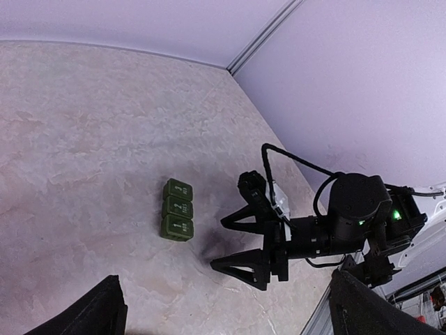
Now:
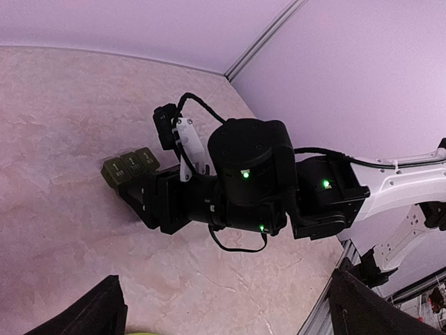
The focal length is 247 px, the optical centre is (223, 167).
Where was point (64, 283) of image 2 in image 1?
[63, 286]
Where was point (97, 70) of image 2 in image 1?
[96, 64]
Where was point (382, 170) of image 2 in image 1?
moved
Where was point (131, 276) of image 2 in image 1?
[132, 278]
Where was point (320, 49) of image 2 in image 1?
[325, 44]
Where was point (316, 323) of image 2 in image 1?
[319, 322]
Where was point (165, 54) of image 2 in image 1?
[166, 47]
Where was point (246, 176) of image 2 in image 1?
moved
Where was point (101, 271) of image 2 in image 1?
[101, 273]
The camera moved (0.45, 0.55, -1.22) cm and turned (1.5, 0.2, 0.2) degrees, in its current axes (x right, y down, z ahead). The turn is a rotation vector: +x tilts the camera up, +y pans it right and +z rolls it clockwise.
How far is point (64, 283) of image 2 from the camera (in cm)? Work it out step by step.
Same point in image 1: (63, 286)
Lens distortion: too large to triangulate
Depth by eye ≈ 20.9 cm
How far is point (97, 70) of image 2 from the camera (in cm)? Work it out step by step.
Same point in image 1: (96, 64)
Lens distortion: too large to triangulate
Depth by eye ≈ 43.9 cm
